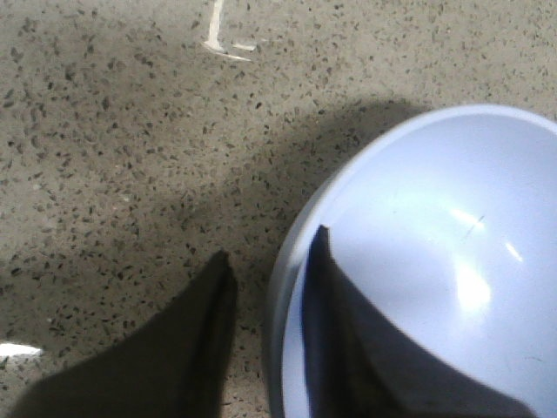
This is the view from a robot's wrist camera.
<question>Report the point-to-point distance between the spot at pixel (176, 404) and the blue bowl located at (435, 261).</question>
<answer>They're about 5.3 in apart.</answer>
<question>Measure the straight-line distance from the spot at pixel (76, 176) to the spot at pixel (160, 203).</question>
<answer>~1.1 in</answer>
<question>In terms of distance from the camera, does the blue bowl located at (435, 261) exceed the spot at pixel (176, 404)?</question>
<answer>yes</answer>
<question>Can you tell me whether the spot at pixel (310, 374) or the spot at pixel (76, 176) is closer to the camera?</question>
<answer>That's the spot at pixel (310, 374).</answer>
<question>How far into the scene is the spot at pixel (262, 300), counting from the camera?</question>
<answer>Approximately 6.2 in.</answer>
